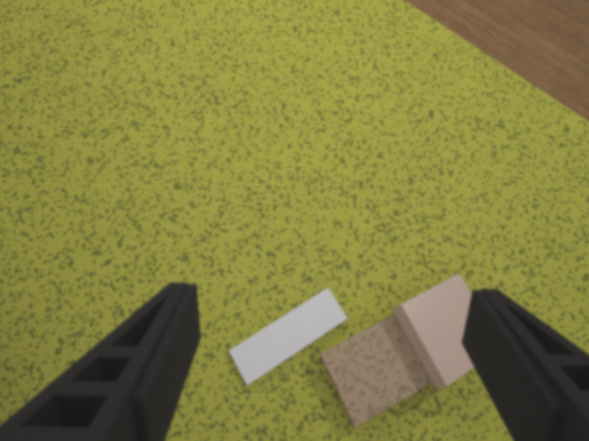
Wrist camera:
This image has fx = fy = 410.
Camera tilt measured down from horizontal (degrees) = 71
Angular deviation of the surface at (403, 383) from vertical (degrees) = 90
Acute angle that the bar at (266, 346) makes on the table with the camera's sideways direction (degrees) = 32
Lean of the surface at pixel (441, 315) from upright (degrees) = 74
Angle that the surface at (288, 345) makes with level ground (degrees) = 0
